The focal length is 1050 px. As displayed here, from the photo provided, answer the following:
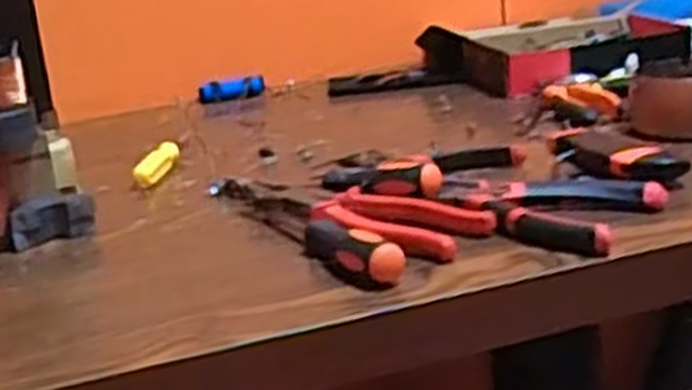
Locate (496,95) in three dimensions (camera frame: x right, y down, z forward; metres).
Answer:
(0.145, -0.096, 1.034)

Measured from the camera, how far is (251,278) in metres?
0.654

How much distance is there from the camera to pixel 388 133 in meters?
0.936

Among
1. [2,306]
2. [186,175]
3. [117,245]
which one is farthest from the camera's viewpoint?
[186,175]

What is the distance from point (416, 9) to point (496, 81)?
9.41 inches

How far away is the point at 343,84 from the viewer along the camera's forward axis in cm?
117.7

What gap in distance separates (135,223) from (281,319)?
0.731 feet

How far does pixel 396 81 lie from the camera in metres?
1.170

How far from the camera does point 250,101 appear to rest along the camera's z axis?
44.74 inches

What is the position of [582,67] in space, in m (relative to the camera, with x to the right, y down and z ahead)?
(0.226, -0.122, 1.032)

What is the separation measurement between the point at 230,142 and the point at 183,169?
0.070 m

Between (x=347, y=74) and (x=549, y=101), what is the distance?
12.74 inches

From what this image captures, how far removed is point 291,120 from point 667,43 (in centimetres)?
39.9

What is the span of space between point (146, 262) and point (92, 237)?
76mm

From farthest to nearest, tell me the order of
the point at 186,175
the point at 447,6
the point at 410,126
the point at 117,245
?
the point at 447,6 → the point at 410,126 → the point at 186,175 → the point at 117,245

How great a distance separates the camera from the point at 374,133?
938mm

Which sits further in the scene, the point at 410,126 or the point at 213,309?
the point at 410,126

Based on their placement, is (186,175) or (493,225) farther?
(186,175)

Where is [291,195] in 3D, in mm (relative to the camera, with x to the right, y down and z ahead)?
(-38, 1, 732)

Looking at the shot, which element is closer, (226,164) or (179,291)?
(179,291)

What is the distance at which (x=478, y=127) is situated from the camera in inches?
36.45

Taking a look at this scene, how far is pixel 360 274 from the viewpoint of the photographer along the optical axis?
618 millimetres

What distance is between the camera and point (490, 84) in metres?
1.054
